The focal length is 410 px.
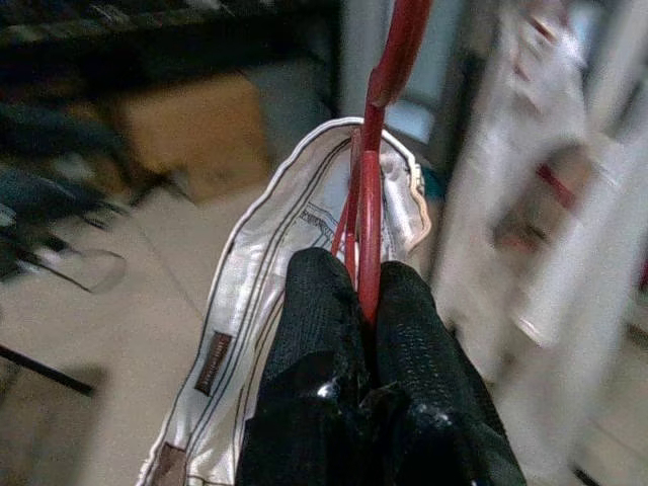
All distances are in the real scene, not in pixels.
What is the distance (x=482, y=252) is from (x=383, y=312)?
0.61 metres

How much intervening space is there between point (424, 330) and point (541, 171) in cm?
44.9

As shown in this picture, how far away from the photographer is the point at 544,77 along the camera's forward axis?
0.45m

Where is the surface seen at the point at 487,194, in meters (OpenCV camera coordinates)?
(0.243, -0.063, 0.612)

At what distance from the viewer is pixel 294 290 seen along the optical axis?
0.08 metres

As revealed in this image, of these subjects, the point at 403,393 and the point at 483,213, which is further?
the point at 483,213

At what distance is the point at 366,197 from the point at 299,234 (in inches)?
3.04

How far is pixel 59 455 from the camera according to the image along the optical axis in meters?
0.84

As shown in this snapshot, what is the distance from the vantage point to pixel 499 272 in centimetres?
60.9

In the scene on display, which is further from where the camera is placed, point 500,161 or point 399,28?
point 500,161

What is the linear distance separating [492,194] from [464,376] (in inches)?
22.98

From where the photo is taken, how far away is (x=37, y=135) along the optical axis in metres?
0.20

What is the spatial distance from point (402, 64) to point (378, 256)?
0.116 ft

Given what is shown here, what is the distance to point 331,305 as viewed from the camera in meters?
0.07

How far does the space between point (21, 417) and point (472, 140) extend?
1.07 m

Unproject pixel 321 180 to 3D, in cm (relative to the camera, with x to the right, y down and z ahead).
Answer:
(-0.1, -2.1, 15.5)

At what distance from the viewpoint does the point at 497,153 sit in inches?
23.14

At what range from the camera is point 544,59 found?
18.94 inches

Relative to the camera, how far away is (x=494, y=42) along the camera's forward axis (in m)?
0.58

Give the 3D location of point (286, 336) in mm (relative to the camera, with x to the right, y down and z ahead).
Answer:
(-6, 16, 67)
